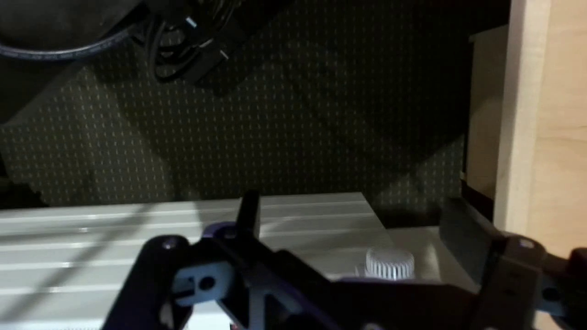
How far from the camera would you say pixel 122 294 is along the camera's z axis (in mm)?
85

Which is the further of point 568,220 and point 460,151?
point 460,151

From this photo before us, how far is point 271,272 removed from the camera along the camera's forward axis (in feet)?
0.29

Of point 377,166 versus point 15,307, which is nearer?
point 15,307

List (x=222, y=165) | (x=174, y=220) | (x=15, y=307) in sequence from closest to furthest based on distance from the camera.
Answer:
(x=15, y=307) → (x=174, y=220) → (x=222, y=165)

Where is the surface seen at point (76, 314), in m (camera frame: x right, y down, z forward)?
(-0.289, 0.196, 0.446)

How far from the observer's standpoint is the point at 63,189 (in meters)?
1.06

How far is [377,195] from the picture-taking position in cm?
105.2

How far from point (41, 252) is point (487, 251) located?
2.506 feet

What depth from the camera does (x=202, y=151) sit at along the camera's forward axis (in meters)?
1.03

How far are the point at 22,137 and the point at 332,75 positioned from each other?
950mm

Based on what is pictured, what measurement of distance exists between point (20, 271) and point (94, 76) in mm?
609

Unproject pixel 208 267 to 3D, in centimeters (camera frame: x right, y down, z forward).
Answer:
(-2.9, 3.3, 11.1)

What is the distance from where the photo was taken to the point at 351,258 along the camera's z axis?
55.8 cm

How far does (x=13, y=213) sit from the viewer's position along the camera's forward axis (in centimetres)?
86.0

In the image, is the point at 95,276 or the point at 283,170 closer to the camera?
the point at 95,276

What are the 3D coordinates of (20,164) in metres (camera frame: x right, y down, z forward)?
(-0.848, -0.005, 1.039)

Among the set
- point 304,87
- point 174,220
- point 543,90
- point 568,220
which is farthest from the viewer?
point 304,87

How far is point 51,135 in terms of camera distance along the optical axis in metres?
1.02

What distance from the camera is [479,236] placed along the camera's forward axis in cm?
13.1

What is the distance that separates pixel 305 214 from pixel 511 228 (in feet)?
1.76

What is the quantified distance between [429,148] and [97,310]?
2.974 feet

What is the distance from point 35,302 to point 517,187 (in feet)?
1.98
